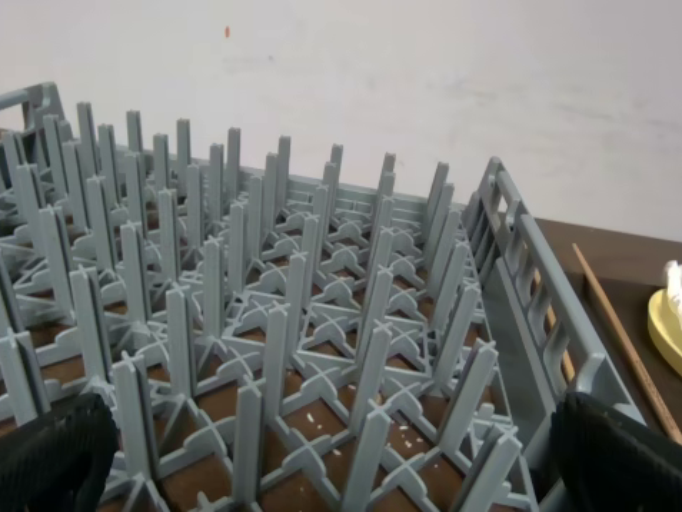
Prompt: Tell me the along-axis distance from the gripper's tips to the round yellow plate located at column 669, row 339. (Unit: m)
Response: Roughly 0.235 m ahead of the tips.

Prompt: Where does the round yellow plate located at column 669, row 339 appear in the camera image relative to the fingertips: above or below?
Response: The round yellow plate located at column 669, row 339 appears above the fingertips in the camera image.

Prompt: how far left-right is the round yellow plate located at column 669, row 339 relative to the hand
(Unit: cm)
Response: Should be 27.8 cm right.

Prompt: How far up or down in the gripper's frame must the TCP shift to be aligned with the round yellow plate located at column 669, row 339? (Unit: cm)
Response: Go 15.4 cm down.

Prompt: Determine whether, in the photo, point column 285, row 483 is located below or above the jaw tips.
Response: Point column 285, row 483 appears below the jaw tips in the photo.

